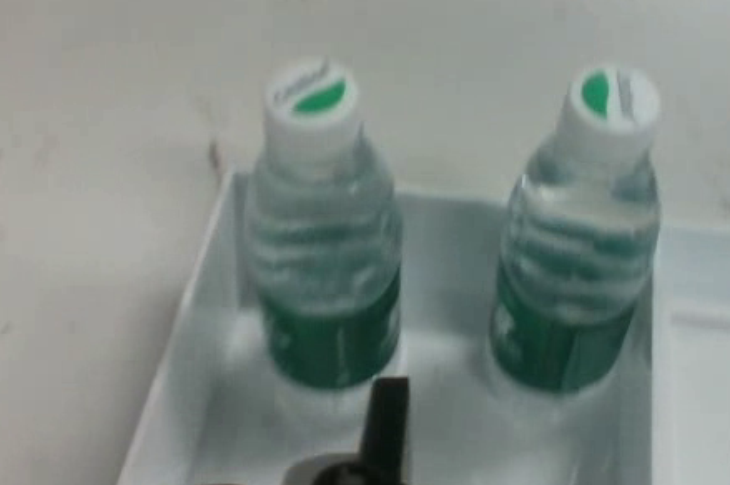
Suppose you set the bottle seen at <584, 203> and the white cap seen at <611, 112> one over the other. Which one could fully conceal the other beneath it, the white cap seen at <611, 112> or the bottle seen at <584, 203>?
the bottle
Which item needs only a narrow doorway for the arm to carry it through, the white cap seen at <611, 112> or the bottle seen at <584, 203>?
the white cap
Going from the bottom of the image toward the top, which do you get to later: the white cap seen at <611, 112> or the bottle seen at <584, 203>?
the white cap
